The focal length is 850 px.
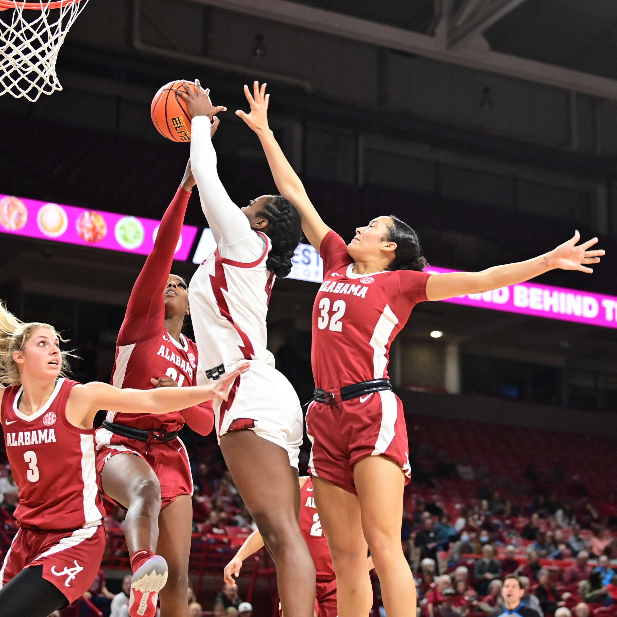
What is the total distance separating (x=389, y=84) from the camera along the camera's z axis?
65.5 feet

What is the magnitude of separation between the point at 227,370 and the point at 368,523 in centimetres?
87

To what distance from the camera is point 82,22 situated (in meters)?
17.4

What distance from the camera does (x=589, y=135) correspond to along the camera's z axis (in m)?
21.4

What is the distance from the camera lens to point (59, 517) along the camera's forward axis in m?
3.42

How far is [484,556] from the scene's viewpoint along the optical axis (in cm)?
1221

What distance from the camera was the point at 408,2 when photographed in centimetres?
1766

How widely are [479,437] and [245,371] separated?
1852 centimetres

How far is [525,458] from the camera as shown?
20.8 m

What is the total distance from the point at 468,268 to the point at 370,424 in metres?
13.3

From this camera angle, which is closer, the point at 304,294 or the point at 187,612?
the point at 187,612

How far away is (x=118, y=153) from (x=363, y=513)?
13.6 m

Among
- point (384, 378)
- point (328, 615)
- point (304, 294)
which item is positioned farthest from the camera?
point (304, 294)

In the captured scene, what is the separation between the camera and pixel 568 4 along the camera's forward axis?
56.0 feet

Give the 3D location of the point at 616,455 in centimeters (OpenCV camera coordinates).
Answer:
(806, 386, 2234)

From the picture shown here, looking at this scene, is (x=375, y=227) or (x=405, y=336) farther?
(x=405, y=336)

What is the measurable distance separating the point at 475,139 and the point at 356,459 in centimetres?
1796

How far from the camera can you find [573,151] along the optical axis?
2111 cm

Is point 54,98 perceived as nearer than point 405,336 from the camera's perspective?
Yes

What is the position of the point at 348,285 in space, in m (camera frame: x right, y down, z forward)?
(0.18, -0.10, 3.95)

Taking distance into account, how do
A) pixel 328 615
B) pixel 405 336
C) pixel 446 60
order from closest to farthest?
pixel 328 615 → pixel 446 60 → pixel 405 336

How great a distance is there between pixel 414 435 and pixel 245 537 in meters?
9.26

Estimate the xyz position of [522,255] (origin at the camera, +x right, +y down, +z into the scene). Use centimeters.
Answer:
(451, -111, 1795)
